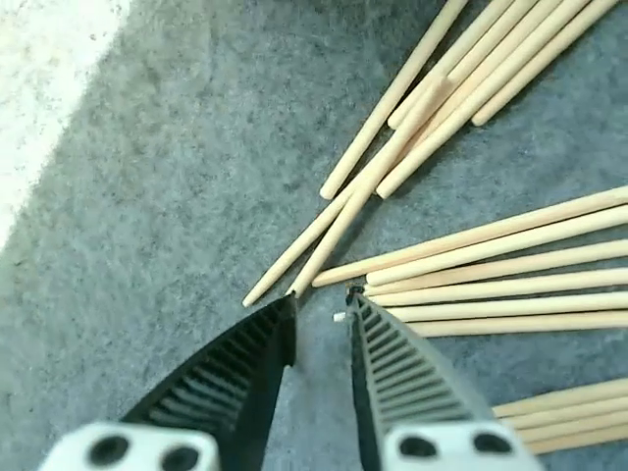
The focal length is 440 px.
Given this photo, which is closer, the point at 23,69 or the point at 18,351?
the point at 23,69

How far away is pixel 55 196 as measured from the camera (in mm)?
212

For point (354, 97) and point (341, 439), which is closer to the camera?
point (354, 97)

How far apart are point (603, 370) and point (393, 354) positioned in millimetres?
105

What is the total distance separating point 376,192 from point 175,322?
0.112 m

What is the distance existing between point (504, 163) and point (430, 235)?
36mm

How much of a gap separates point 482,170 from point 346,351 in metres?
0.090

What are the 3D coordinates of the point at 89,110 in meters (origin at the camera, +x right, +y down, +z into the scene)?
(-0.099, -0.055, 0.197)

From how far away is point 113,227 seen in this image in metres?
0.205

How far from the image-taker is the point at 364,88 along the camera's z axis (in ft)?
0.535

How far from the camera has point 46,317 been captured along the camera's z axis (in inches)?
8.99

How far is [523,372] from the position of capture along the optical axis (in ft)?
0.553

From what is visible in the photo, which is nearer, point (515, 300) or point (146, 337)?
point (515, 300)

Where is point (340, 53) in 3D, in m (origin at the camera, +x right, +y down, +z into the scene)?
(0.010, -0.067, 0.163)

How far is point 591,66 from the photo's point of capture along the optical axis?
0.142m

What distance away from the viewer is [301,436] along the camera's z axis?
202 mm

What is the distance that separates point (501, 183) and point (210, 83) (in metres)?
0.118

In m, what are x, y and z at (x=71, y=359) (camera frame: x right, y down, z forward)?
(-0.125, 0.064, 0.229)

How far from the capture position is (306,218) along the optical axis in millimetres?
179

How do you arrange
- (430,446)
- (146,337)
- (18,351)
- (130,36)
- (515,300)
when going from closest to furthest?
(430,446) < (515,300) < (130,36) < (146,337) < (18,351)

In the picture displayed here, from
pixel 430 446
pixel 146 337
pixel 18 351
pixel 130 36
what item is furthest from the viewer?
pixel 18 351

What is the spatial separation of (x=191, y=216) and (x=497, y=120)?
5.01 inches

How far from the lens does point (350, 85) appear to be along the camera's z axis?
16.4cm
